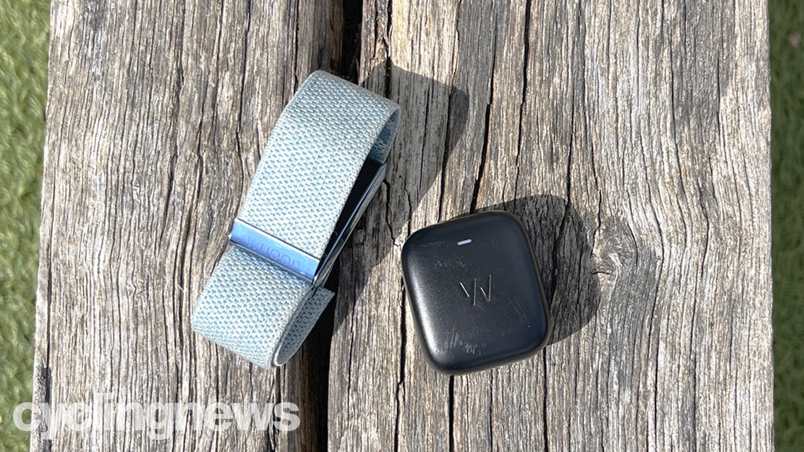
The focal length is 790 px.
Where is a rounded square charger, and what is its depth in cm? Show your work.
Position in the image: (476, 293)
Edge pixels: (455, 219), (497, 365)
Span in pixels = √((497 - 455)² + (365 - 219)²) = 152 px
Real span ≈ 4.2 cm
Depth = focal length × real span / span in pixels = 790 × 4.2 / 152 = 21.8 cm
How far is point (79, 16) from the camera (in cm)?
23.6
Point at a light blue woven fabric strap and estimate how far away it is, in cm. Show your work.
Position in the image: (294, 218)
Edge pixels: (236, 351), (349, 83)
Span in pixels = √((349 - 236)² + (351 - 83)²) = 291 px
Real span ≈ 7.8 cm
Depth = focal length × real span / span in pixels = 790 × 7.8 / 291 = 21.2 cm
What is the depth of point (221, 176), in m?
0.230
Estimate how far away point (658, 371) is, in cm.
23.0
